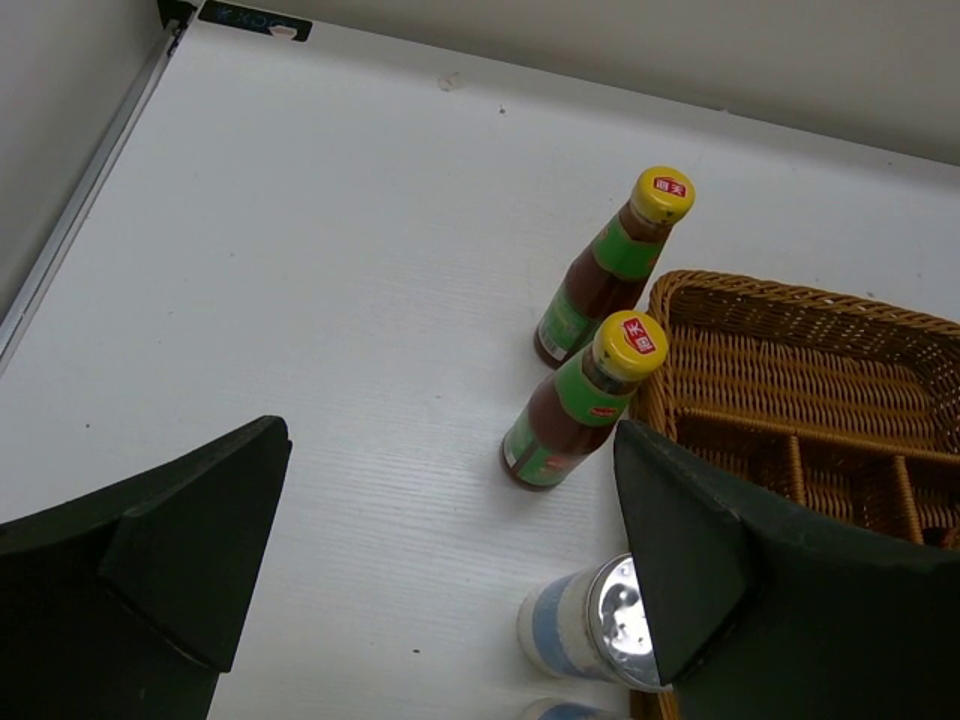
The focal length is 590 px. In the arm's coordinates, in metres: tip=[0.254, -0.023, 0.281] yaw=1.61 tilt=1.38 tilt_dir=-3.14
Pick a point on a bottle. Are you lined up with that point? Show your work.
Bottle: at (608, 276)
Spot straight below the gripper: (384, 582)
Gap right in the image: about 0.121 m
Gap up in the image: about 0.169 m
Image right, in the arm's axes = (cos(yaw), sin(yaw)) = (cos(1.61), sin(1.61)) = (-0.039, 0.999)
Image up, in the arm's axes = (-sin(yaw), cos(yaw)) = (-0.999, -0.039)
Move = gap right * image right + gap up * image up = 0.121 * (-0.039, 0.999) + 0.169 * (-0.999, -0.039) = (-0.174, 0.114) m
Goal = tip + move = (0.254, -0.023) + (-0.174, 0.114) = (0.080, 0.091) m
Distance to move = sqrt((-0.174)^2 + 0.114^2) = 0.208 m
Lined up (within 0.02 m)? 0.208 >= 0.02, so no
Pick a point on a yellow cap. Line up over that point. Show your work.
Yellow cap: at (665, 194)
Spot straight below the gripper: (384, 582)
Gap right in the image: about 0.127 m
Gap up in the image: about 0.177 m
Image right, in the arm's axes = (cos(yaw), sin(yaw)) = (cos(1.61), sin(1.61)) = (-0.039, 0.999)
Image up, in the arm's axes = (-sin(yaw), cos(yaw)) = (-0.999, -0.039)
Move = gap right * image right + gap up * image up = 0.127 * (-0.039, 0.999) + 0.177 * (-0.999, -0.039) = (-0.182, 0.120) m
Goal = tip + move = (0.254, -0.023) + (-0.182, 0.120) = (0.072, 0.097) m
Distance to move = sqrt((-0.182)^2 + 0.120^2) = 0.218 m
Lined up before the move (within 0.02 m)? 0.218 >= 0.02, so no
